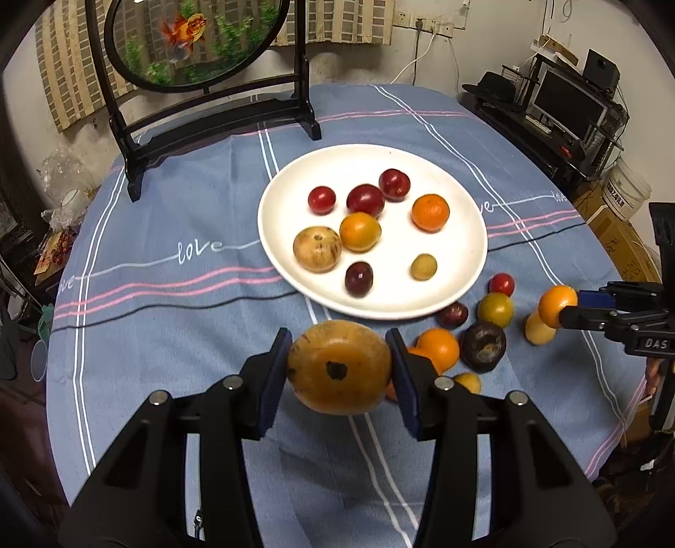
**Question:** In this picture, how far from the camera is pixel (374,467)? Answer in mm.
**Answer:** Looks like 158 millimeters.

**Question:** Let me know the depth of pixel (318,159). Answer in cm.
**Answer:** It's about 32.4 centimeters away.

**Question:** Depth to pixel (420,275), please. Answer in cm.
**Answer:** It's roughly 24.1 centimeters from the lens.

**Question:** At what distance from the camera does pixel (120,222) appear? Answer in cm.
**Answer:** It's roughly 29.2 centimeters from the lens.

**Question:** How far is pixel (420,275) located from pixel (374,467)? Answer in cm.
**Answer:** About 17.9 centimeters.

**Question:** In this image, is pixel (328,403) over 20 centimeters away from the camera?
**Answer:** no

